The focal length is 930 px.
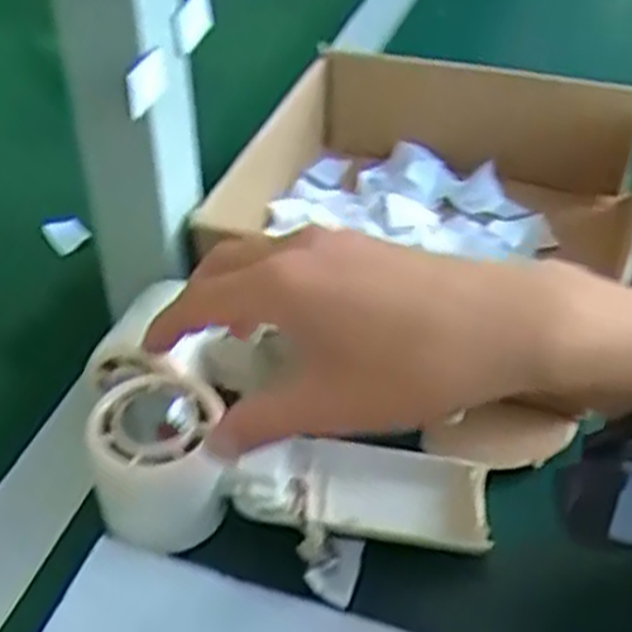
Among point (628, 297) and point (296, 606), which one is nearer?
point (628, 297)

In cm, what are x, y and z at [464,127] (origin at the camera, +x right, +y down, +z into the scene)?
(9.9, -12.6, 62.1)

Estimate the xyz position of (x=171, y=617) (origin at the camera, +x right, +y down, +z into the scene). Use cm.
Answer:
(-5.5, 11.4, 35.5)

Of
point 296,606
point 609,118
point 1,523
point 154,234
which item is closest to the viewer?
point 296,606

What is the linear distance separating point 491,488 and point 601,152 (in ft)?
0.96

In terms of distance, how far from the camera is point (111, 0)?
35.9cm

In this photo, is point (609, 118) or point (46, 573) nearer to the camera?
point (46, 573)

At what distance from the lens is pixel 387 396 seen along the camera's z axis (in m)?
0.31

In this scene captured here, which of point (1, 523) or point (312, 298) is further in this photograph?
point (1, 523)

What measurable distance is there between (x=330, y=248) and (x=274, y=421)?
0.211 ft

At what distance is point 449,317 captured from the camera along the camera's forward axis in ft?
0.99

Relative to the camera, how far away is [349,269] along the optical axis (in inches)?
12.12

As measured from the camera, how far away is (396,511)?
0.39m

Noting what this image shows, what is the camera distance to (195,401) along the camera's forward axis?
1.268 ft

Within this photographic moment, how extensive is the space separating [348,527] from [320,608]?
36 mm

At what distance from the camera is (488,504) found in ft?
1.34

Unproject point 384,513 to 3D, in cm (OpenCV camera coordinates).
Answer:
(2.8, 8.1, 38.7)

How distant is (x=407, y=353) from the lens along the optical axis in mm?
303

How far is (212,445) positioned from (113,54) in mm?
168

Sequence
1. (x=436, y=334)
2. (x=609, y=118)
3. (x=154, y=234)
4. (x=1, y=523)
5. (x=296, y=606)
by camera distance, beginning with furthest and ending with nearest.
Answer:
(x=609, y=118) > (x=154, y=234) > (x=1, y=523) > (x=296, y=606) > (x=436, y=334)

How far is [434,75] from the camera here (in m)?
0.57

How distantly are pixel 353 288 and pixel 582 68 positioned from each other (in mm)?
1285

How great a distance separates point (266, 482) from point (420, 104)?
31.7cm
